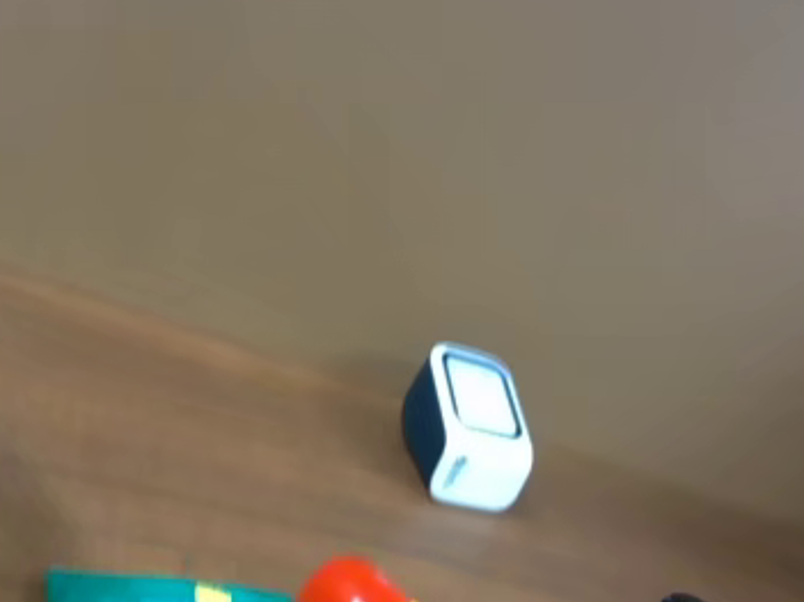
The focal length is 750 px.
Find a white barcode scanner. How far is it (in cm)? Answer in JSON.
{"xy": [466, 433], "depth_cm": 60.5}
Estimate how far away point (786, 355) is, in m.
0.76
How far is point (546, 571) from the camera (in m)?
0.60
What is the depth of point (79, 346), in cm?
60.1
